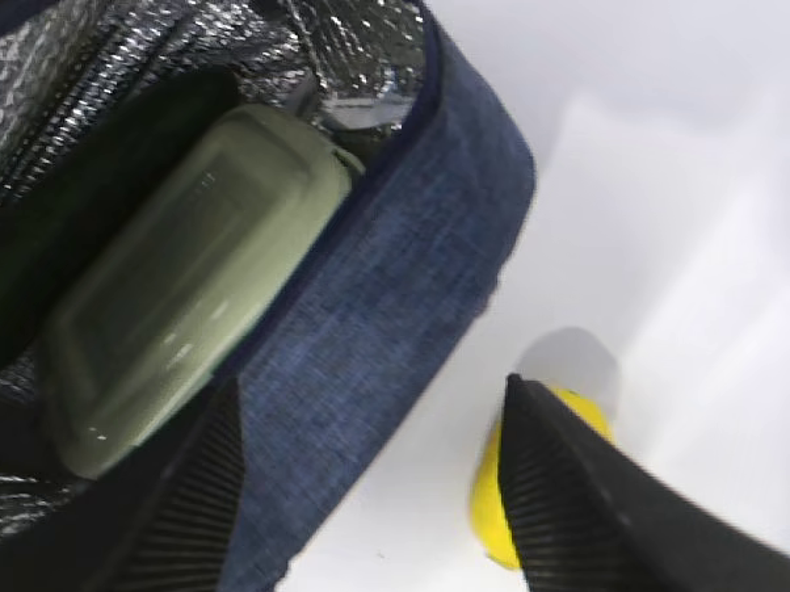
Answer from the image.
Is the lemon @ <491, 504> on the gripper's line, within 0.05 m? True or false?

False.

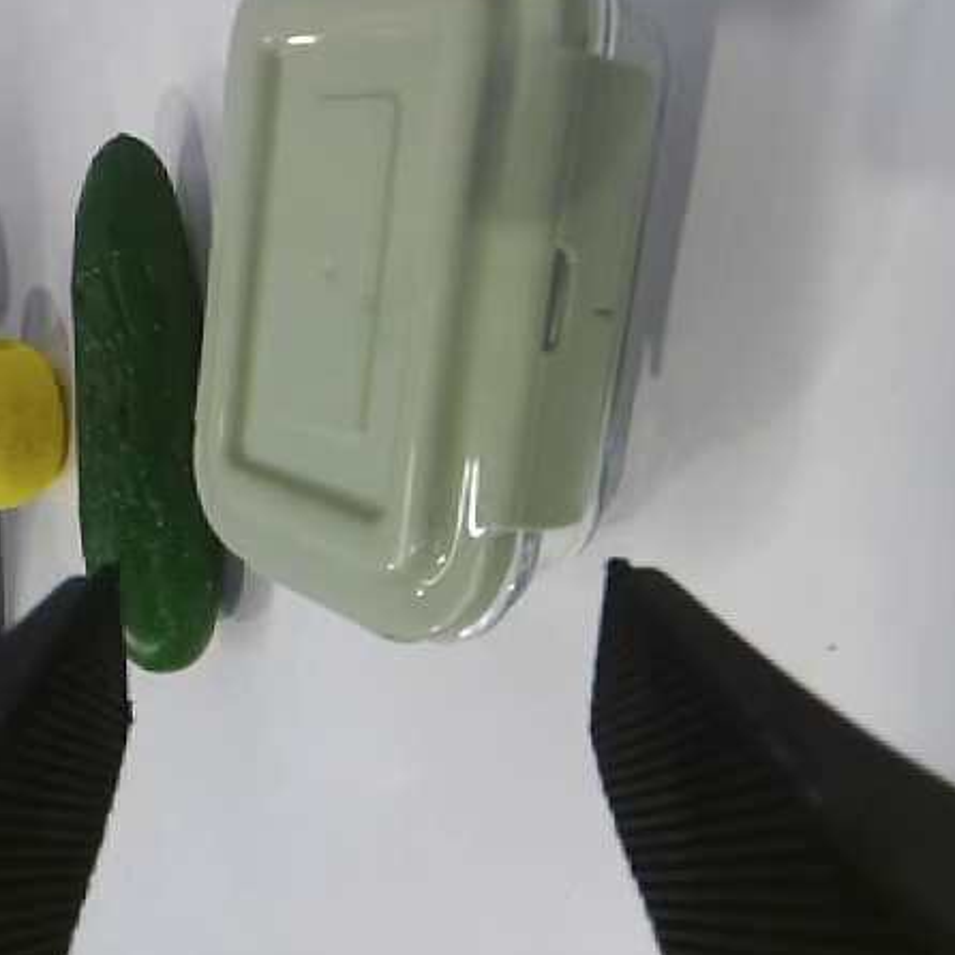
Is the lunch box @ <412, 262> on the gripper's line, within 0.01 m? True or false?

False.

